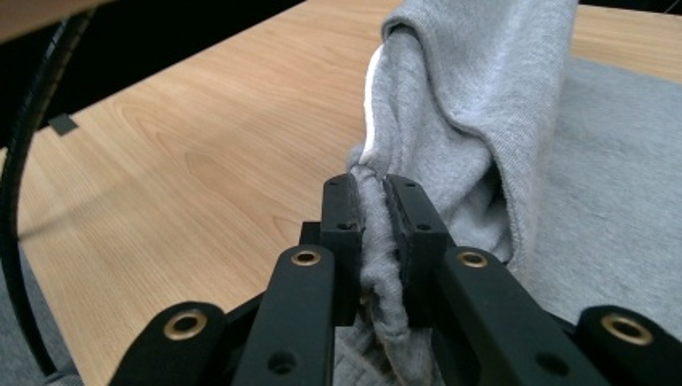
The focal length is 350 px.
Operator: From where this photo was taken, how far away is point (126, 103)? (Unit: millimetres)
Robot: 407mm
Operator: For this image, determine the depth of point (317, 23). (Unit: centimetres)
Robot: 49.9cm
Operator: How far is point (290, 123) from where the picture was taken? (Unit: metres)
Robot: 0.332m
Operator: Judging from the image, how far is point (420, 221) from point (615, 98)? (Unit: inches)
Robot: 12.2in
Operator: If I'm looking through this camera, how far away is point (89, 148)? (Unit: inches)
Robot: 13.8in
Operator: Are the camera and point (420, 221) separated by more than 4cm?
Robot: yes
